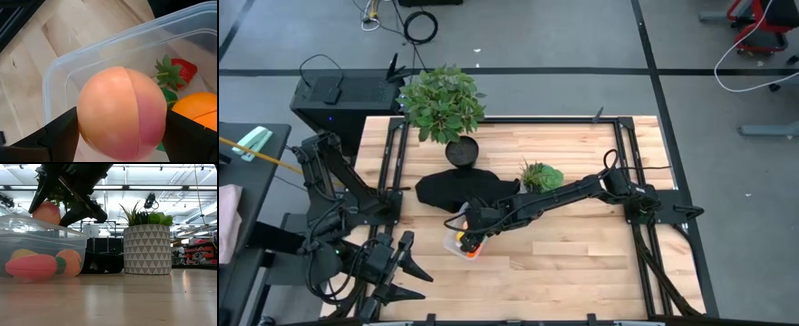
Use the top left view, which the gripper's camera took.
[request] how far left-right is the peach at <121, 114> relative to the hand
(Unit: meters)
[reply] Left 0.003 m.
